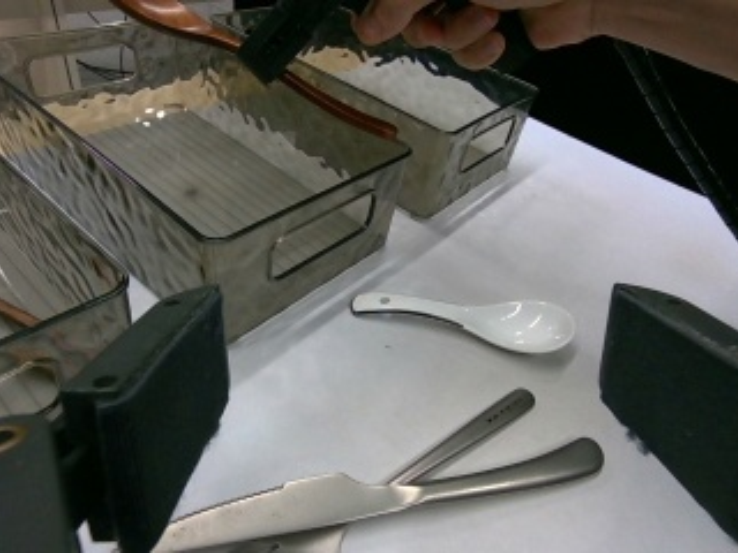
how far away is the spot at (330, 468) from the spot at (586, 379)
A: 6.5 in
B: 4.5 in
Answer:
A
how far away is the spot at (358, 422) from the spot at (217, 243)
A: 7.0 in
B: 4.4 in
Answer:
B
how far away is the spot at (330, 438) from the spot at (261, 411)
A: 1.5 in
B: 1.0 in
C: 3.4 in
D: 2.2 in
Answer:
A
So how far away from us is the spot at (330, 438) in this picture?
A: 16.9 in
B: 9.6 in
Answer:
B
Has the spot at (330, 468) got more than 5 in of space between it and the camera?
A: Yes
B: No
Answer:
A
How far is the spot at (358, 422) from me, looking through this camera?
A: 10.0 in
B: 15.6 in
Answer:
A
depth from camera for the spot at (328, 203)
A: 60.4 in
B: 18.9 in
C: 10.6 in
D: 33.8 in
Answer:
C
